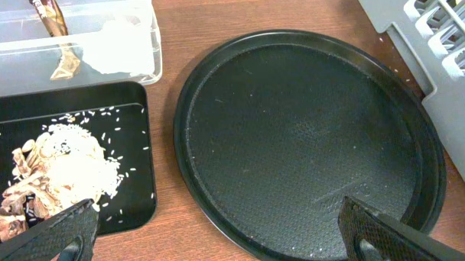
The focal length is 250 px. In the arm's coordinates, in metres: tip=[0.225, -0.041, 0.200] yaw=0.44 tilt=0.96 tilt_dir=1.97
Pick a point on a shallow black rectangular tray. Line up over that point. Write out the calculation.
Shallow black rectangular tray: pixel (11, 116)
Where the gripper would land: (208, 243)
Offset right in the picture ≈ -0.268 m
Offset up in the picture ≈ 0.148 m
Picture right, in the arm's axes = (cos(yaw), sin(yaw)) = (cos(0.44), sin(0.44)) = (0.905, 0.426)
Picture up, in the arm's axes = (-sin(yaw), cos(yaw)) = (-0.426, 0.905)
Move = offset right × picture right + offset up × picture up = -0.268 × (0.905, 0.426) + 0.148 × (-0.426, 0.905) = (-0.306, 0.020) m
Target = tip + move = (0.225, -0.041) + (-0.306, 0.020) = (-0.081, -0.021) m
Distance to move = √((-0.306)² + 0.020²) = 0.307 m
Lined up already (within 0.02 m)? 0.307 ≥ 0.02, so no
